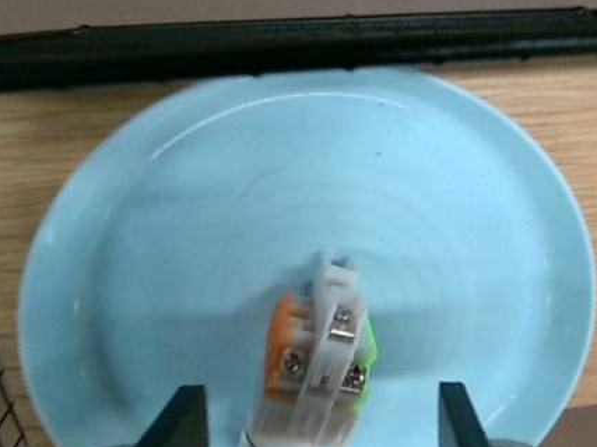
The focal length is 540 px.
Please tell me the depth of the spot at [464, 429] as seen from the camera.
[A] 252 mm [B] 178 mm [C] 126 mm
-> [C]
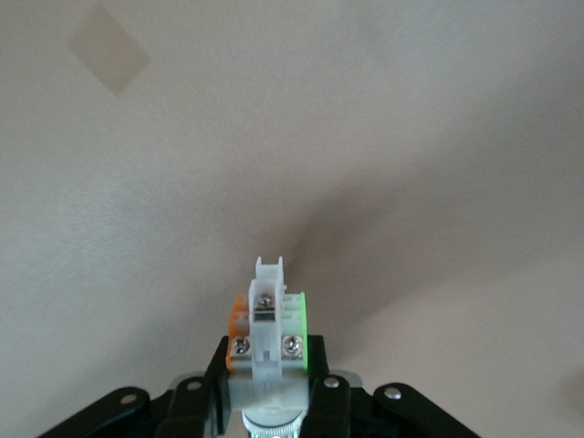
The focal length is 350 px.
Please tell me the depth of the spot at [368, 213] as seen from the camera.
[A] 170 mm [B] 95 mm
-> [A]
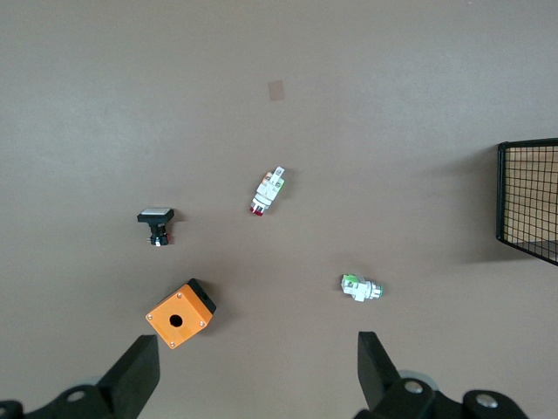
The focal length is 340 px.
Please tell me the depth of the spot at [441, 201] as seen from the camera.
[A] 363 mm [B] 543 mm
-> [B]
